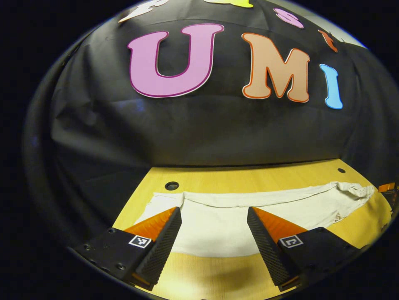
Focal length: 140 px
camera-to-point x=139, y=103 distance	0.329 m
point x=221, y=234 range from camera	0.224 m
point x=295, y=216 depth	0.217 m
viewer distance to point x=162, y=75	0.273 m
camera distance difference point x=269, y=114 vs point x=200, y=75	0.044 m
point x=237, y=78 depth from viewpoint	0.263 m
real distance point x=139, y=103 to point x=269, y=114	0.363 m
